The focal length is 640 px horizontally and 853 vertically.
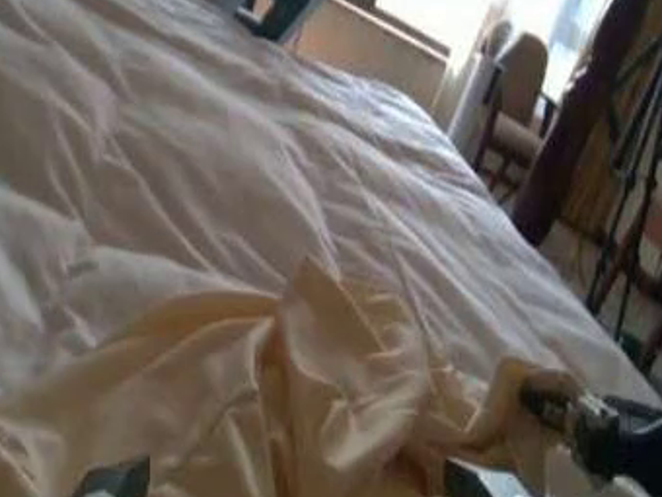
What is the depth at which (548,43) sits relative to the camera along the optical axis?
495.6 centimetres

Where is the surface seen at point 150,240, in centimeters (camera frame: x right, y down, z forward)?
(-17.8, -0.6, 61.3)

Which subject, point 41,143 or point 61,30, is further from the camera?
point 61,30

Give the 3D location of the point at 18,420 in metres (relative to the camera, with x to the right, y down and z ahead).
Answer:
(-0.181, 0.075, 0.350)

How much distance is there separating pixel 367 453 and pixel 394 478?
87 millimetres

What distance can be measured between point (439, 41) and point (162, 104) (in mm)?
4344

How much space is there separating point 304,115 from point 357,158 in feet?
0.596

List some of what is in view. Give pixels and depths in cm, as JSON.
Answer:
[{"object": "clothes", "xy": [219, 416], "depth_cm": 37.6}]

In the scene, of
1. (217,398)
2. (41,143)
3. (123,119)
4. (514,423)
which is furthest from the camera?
(123,119)

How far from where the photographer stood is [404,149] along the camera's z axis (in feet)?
4.367

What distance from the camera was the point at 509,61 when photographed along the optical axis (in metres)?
3.837

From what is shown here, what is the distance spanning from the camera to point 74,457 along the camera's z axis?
34.7cm

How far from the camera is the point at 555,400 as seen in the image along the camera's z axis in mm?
500

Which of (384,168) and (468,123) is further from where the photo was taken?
(468,123)

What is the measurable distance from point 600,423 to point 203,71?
0.834m

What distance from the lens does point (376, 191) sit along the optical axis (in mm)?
985

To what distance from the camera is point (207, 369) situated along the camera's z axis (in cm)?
41.9

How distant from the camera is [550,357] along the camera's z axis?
2.684 ft
